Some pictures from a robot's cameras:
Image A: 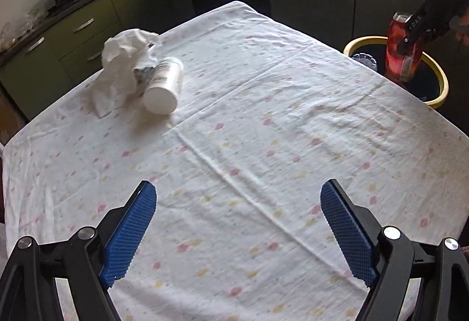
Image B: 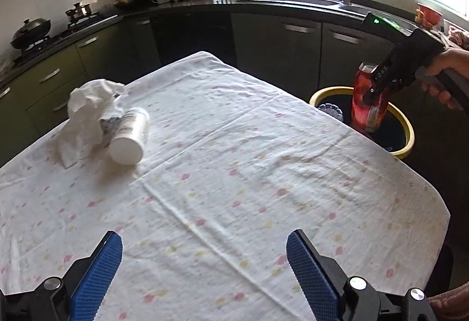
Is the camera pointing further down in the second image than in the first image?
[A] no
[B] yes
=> A
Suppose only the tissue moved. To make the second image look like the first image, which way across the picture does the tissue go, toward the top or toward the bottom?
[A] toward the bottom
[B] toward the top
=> B
